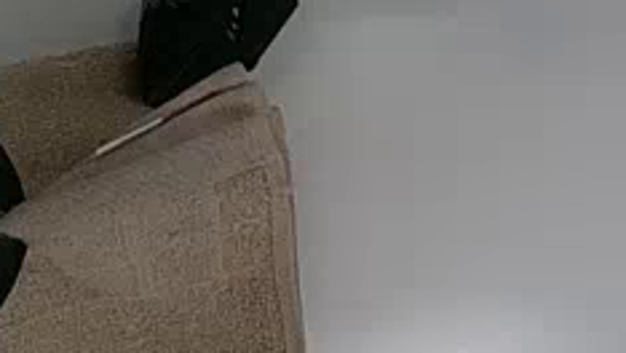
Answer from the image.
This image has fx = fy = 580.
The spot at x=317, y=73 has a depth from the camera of 31cm.
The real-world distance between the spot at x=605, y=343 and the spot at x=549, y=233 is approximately 10cm.
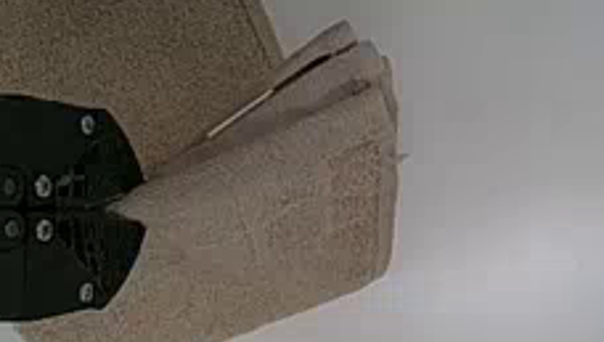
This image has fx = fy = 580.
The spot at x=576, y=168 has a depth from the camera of 38cm.
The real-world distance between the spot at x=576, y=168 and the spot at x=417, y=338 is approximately 16cm.
